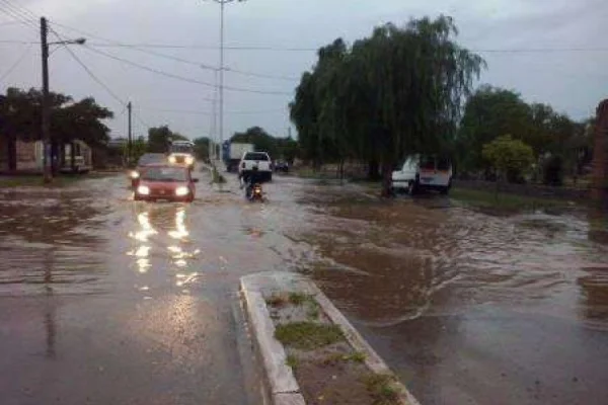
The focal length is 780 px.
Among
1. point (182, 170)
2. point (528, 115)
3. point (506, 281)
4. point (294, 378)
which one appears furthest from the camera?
point (528, 115)

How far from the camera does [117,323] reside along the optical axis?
8203 mm

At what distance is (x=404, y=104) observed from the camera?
1273 inches

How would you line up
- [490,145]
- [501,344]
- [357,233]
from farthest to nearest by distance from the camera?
[490,145]
[357,233]
[501,344]

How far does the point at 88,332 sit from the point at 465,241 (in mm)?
11171

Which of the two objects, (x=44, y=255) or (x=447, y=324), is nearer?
(x=447, y=324)

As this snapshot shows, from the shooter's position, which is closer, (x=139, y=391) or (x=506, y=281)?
(x=139, y=391)

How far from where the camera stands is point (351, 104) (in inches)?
1292

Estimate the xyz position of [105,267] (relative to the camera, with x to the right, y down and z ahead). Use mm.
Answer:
(-3006, 992, 11883)

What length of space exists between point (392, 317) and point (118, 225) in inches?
430

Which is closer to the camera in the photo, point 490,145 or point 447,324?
point 447,324

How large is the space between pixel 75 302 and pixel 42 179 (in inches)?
1463

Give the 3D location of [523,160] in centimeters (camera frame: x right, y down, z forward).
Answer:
(913, -175, 3259)

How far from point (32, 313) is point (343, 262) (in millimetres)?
6022

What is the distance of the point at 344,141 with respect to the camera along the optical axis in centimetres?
3328

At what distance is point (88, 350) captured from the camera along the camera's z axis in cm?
712

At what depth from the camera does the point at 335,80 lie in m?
33.3

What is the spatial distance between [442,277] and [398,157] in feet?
71.9

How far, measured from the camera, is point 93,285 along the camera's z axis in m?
10.4

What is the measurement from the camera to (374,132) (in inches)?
1313

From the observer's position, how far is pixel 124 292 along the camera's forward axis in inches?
392

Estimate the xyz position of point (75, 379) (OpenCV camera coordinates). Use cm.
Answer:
(-183, 142, 628)

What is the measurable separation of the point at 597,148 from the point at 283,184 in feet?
64.3
